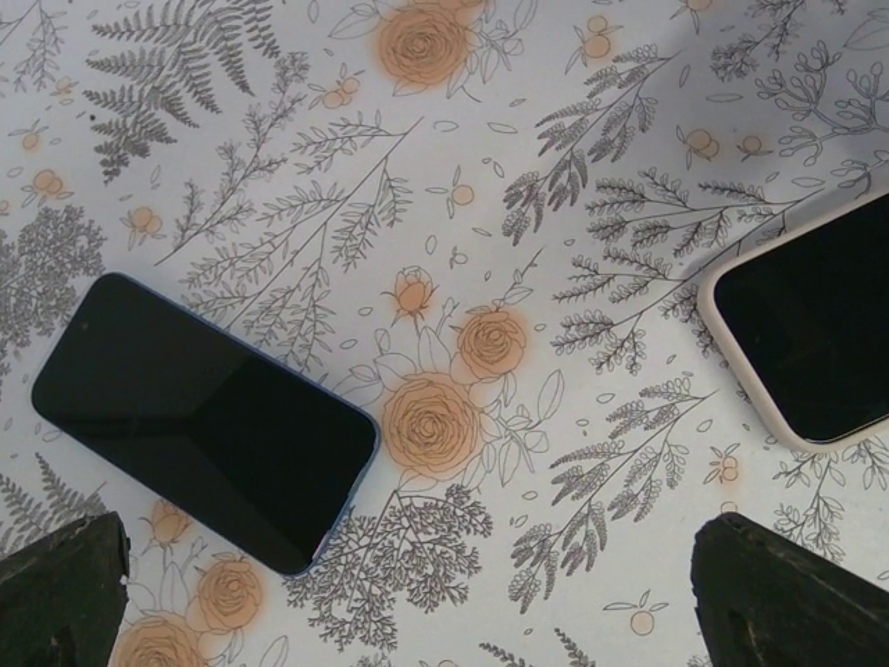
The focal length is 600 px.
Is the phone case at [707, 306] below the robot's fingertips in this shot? no
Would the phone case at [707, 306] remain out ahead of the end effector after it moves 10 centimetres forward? yes
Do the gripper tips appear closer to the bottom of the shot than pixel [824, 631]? no
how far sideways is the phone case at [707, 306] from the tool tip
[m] 0.114 metres right
